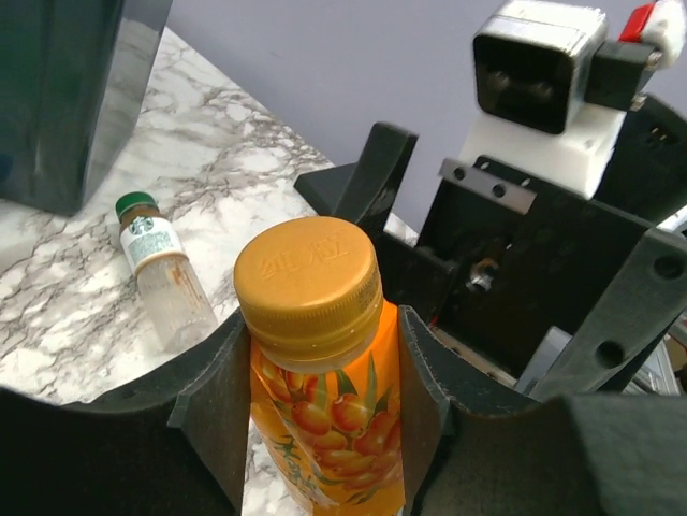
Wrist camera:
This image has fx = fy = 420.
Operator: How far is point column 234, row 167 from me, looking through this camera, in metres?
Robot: 0.617 metres
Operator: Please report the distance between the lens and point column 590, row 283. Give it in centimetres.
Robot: 15.7 centimetres
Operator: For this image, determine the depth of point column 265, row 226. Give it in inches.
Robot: 22.5 inches
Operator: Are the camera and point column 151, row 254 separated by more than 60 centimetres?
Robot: no
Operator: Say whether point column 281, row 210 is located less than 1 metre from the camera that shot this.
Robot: yes
